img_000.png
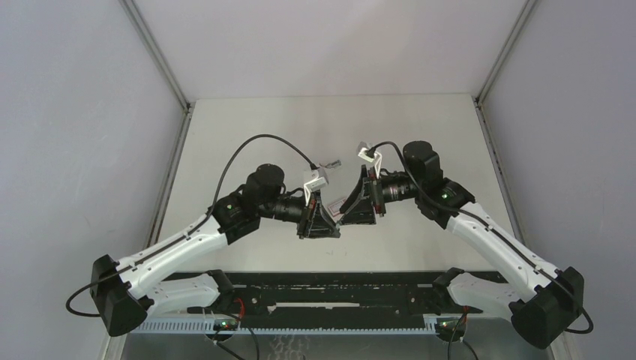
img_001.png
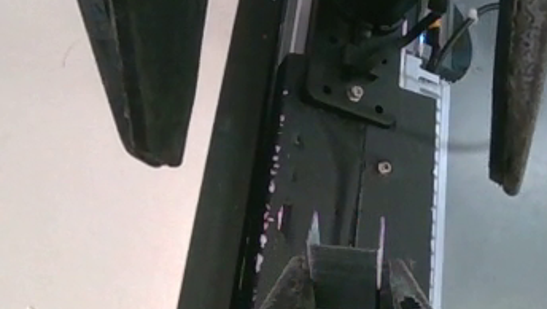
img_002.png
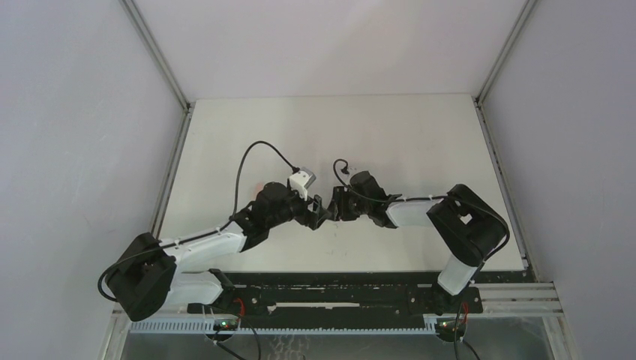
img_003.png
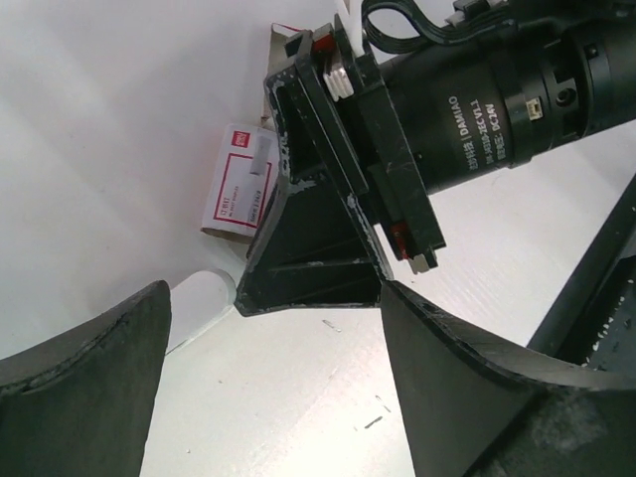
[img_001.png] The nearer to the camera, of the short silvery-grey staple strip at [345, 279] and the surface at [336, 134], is the short silvery-grey staple strip at [345, 279].
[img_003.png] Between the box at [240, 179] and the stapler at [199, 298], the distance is 8cm.
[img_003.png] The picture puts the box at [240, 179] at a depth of 24cm.
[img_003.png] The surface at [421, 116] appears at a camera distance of 15cm.
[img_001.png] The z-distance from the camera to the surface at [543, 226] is 51cm.
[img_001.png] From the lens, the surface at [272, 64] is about 47cm away.
